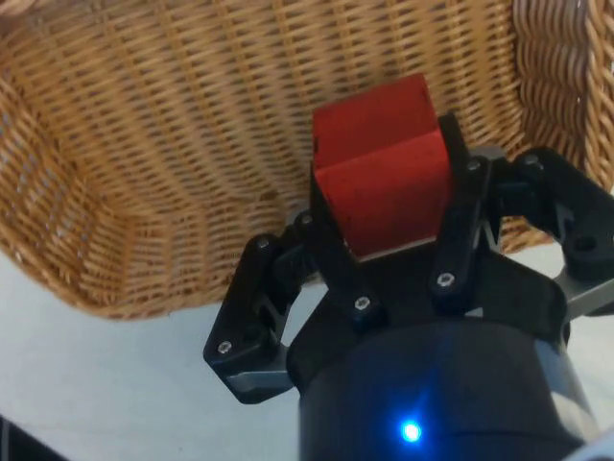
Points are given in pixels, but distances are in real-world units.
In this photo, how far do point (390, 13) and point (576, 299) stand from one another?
6.81 inches

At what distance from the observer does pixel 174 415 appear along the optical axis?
53.6cm

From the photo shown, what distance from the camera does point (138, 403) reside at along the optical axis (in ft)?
1.716

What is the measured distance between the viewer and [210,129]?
305 mm

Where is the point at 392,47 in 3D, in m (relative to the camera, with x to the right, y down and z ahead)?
(0.040, -0.091, 0.277)

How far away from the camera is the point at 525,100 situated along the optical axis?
29.3 cm

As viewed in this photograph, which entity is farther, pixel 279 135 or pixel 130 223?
pixel 130 223

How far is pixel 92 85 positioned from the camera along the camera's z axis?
288 millimetres

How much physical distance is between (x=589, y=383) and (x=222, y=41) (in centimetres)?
40.6

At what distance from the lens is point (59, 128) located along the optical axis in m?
0.305

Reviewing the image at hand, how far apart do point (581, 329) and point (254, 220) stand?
26.8cm

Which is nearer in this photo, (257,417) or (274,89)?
(274,89)

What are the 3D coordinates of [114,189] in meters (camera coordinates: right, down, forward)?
(-0.111, -0.029, 0.334)

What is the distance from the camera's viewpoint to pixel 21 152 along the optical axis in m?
0.296

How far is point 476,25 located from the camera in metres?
0.271

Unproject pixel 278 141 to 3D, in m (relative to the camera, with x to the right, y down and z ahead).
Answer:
(-0.016, -0.053, 0.312)

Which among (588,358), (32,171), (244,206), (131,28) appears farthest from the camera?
(588,358)

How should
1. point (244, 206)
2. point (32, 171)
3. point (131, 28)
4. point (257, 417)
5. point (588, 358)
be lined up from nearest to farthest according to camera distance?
point (131, 28) → point (32, 171) → point (244, 206) → point (588, 358) → point (257, 417)

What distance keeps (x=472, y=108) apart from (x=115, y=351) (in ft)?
1.083

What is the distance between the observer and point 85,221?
0.334m

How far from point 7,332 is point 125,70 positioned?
0.270 m

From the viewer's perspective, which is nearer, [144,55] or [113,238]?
[144,55]

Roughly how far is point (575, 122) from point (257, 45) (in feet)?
0.484
